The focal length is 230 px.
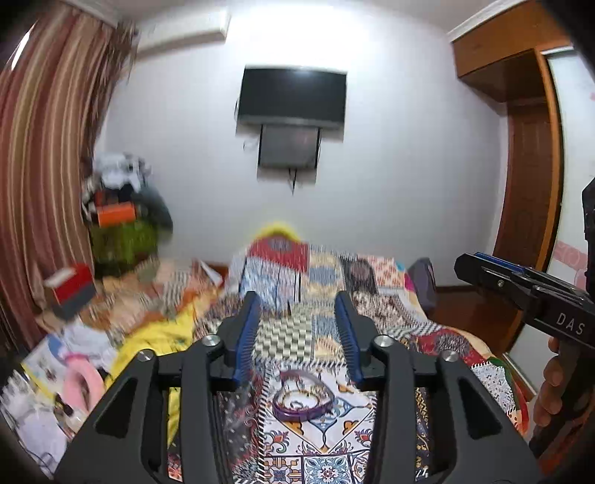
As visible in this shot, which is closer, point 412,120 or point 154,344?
point 154,344

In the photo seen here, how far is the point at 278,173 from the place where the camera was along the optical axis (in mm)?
1542

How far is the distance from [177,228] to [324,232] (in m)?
1.155

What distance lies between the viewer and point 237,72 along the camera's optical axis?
4.265ft

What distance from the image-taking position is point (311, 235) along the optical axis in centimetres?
168.7

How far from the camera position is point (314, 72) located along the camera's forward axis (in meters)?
1.259

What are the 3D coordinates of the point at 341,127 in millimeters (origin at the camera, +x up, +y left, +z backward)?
(782, -303, -1445)

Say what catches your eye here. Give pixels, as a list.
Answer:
- wooden wardrobe (521, 112)
- bed (335, 439)

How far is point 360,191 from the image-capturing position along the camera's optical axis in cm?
158.4

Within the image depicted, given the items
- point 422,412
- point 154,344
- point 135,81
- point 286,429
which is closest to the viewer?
point 286,429

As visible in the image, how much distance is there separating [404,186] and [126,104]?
2432mm

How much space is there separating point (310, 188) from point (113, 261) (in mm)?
1523

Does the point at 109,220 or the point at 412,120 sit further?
the point at 412,120

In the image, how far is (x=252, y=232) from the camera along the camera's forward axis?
65.80 inches

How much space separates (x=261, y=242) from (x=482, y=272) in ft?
2.914

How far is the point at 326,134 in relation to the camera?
1.463m

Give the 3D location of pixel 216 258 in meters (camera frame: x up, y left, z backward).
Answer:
(-0.148, 0.653, -1.731)

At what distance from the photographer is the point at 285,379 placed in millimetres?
348
